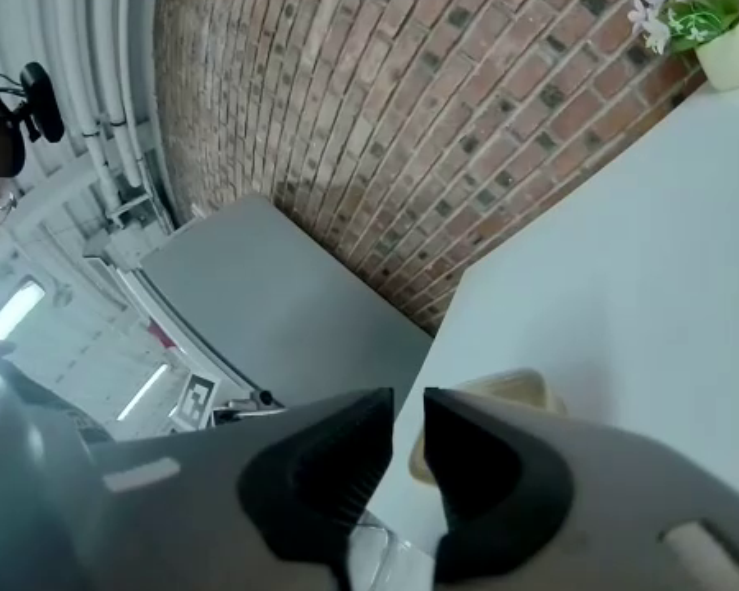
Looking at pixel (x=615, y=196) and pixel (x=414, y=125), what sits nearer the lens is pixel (x=615, y=196).
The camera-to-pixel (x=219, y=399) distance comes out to 228 mm.
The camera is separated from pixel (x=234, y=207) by 771 mm.
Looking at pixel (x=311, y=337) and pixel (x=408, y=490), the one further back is pixel (x=311, y=337).
